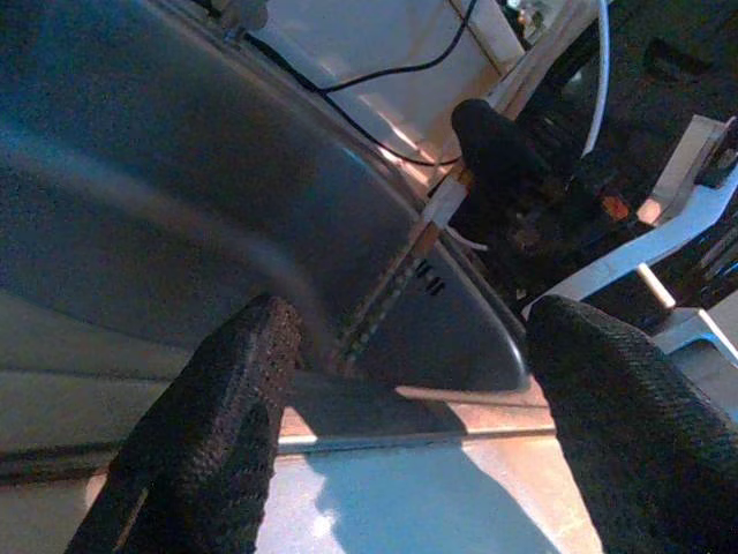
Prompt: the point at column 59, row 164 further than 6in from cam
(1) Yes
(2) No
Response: 1

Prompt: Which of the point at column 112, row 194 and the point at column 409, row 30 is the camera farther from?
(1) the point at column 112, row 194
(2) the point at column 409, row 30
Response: 2

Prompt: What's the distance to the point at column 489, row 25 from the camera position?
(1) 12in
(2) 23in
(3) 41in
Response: 2

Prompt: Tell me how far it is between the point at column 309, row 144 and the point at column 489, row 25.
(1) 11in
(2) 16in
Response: 1

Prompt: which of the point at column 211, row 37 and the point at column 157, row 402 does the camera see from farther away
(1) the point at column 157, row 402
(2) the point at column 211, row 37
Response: 2

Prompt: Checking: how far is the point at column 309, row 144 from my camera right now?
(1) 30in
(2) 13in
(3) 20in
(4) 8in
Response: 3

